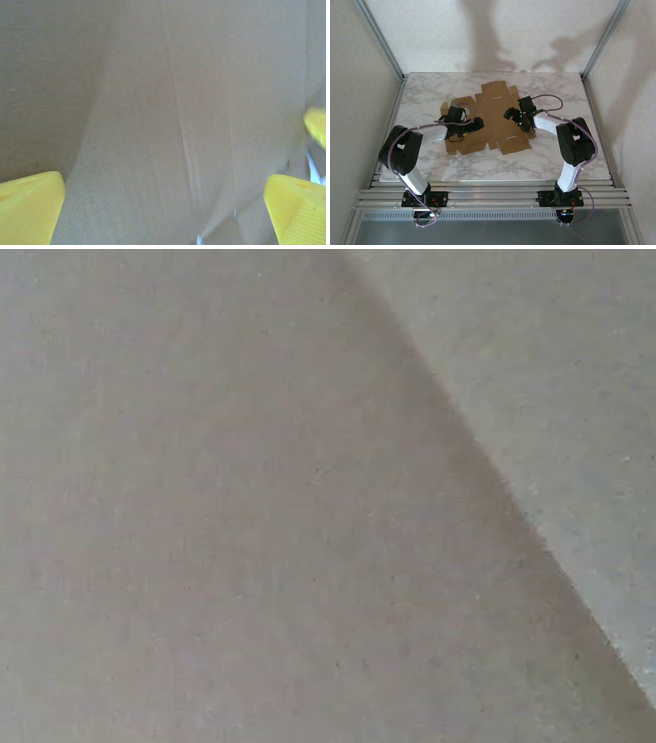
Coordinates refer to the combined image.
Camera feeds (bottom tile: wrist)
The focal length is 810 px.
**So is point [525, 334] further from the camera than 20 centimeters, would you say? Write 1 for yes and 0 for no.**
0

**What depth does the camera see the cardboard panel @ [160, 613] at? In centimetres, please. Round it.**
Close to 13 centimeters.

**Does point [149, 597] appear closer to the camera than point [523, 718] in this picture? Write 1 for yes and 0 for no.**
0

